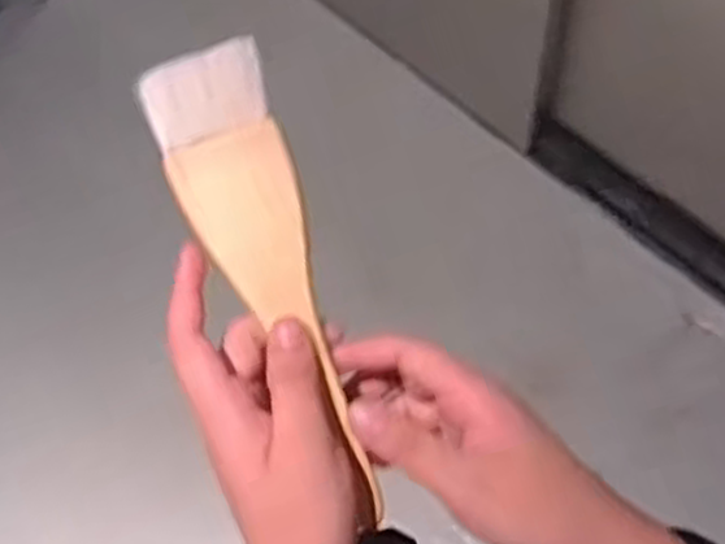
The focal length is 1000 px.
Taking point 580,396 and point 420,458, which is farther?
point 580,396

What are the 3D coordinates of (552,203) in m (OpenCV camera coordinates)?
(0.318, -0.115, 1.723)

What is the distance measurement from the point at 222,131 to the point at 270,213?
0.039 meters

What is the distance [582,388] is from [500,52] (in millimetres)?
598

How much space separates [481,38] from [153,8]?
0.776 metres

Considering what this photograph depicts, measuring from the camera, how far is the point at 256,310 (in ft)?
1.315

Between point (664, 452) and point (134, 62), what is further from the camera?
point (134, 62)

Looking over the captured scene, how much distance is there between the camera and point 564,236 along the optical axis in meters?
1.719

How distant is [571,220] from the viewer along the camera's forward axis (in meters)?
1.704

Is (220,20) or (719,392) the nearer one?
(719,392)

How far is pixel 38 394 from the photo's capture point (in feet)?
7.602

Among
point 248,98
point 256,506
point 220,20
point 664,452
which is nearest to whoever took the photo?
point 256,506

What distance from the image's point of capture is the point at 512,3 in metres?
1.678

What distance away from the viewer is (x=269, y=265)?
0.405 meters

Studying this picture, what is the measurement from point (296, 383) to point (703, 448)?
1.218m

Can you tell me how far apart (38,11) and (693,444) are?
5.178 ft

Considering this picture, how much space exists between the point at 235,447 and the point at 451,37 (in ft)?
4.830

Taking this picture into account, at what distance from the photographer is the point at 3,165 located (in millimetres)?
2237

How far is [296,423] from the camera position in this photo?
1.231ft

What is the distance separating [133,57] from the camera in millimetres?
2175

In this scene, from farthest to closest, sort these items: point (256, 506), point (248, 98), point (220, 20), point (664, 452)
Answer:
point (220, 20) > point (664, 452) > point (248, 98) > point (256, 506)

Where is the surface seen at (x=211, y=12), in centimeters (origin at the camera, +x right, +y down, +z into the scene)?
(-32.3, -55.2, 213.2)

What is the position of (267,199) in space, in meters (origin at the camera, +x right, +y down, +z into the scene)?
(-0.039, -0.029, 0.408)
